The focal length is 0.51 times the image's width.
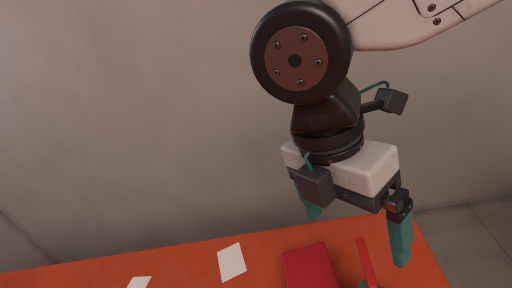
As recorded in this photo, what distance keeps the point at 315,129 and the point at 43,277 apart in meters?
1.002

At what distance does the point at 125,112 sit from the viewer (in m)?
1.300

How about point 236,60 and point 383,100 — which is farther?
point 236,60

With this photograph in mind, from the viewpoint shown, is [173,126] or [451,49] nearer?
[451,49]

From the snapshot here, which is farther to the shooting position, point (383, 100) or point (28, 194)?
point (28, 194)

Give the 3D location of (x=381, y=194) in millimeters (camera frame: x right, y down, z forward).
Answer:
(112, 45, 240)

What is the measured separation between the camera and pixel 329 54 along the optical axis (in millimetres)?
187

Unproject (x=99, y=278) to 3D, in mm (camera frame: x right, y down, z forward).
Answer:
(-426, 366, 732)

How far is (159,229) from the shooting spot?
1713 millimetres

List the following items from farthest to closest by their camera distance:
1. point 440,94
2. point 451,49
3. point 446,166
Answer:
point 446,166 > point 440,94 > point 451,49

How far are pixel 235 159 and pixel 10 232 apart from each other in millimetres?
1676

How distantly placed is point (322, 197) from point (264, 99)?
97.1 centimetres

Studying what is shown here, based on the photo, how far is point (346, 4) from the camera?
0.570 ft

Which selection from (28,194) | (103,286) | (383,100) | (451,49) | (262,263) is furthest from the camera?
(28,194)

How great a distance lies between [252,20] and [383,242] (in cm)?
87.7

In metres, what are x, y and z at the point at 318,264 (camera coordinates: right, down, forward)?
(0.123, 0.237, 0.528)

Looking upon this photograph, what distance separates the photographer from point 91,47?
1.154 meters

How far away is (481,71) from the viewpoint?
1.043m

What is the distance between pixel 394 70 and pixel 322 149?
1.017 m

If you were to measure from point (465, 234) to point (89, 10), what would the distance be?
1.889 m

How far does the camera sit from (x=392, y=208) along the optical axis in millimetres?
235

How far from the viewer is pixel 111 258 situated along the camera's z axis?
0.786m

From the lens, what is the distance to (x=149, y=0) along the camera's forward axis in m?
1.036
